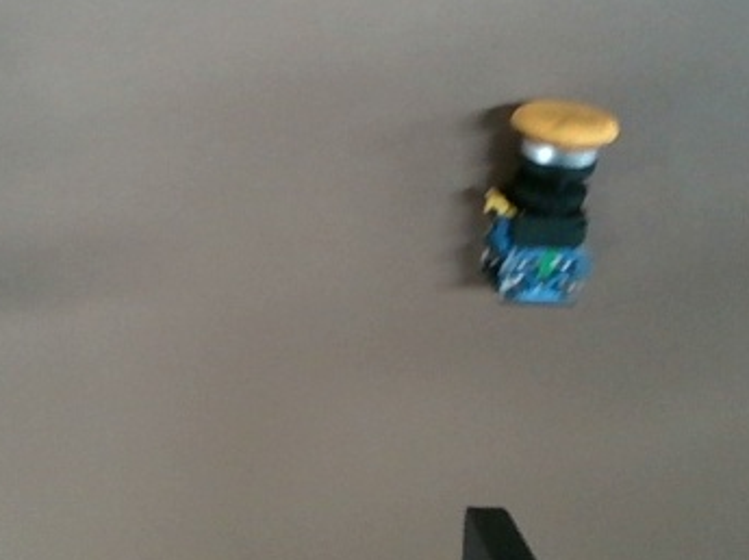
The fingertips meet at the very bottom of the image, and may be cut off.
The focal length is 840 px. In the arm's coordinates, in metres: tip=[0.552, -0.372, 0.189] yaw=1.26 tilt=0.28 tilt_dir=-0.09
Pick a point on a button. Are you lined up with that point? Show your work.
Button: pixel (567, 124)
Where the gripper would land: (212, 218)
Offset right in the picture ≈ 0.132 m
Offset up in the picture ≈ 0.043 m
Picture right, in the arm's axes = (cos(yaw), sin(yaw)) = (cos(1.26), sin(1.26)) = (0.306, 0.952)
Picture up, in the arm's axes = (-sin(yaw), cos(yaw)) = (-0.952, 0.306)
Move = offset right × picture right + offset up × picture up = 0.132 × (0.306, 0.952) + 0.043 × (-0.952, 0.306) = (-0.001, 0.139) m
Target = tip + move = (0.552, -0.372) + (-0.001, 0.139) = (0.551, -0.233) m
Length of the move = √((-0.001)² + 0.139²) = 0.139 m
Lined up (within 0.02 m)? 0.139 ≥ 0.02, so no
